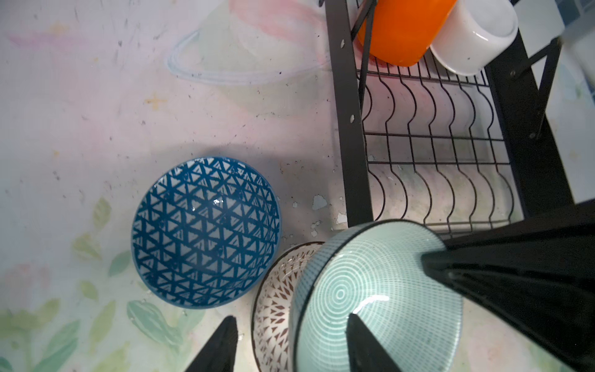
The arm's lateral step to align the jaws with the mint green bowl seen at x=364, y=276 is 51 millimetres to the right.
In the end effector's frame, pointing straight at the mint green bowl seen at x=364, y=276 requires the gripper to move down.
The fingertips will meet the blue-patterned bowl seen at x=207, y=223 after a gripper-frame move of 85 millimetres to the left, 30 millimetres down and 118 millimetres forward.
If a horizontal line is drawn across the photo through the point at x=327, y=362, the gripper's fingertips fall above it.
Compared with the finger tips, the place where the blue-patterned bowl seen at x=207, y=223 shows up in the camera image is higher.
